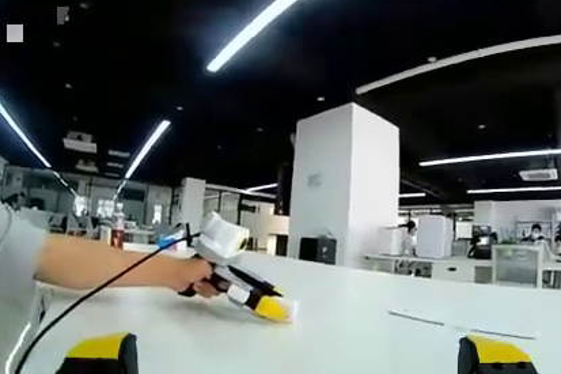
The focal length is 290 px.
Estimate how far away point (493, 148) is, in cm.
397.2
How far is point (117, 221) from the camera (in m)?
1.06
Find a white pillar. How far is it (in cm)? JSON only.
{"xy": [345, 153], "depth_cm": 335.4}
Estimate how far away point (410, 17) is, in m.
1.94
